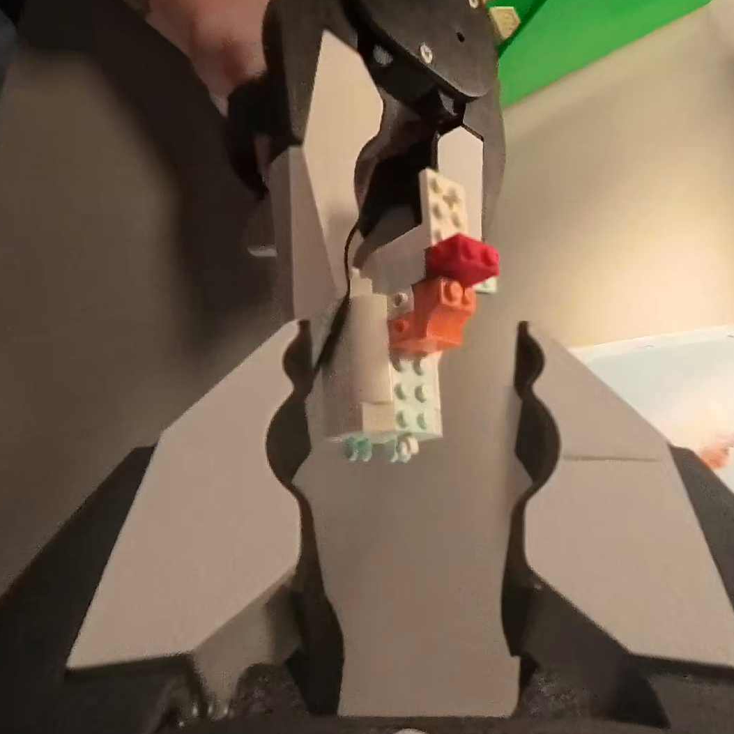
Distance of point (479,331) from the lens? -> Around 284 mm.
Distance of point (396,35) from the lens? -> Around 181 mm.
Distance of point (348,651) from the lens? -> Around 230 mm.
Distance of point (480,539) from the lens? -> Around 255 mm.
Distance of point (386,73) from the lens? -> Around 194 mm.
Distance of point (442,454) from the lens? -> Around 262 mm.
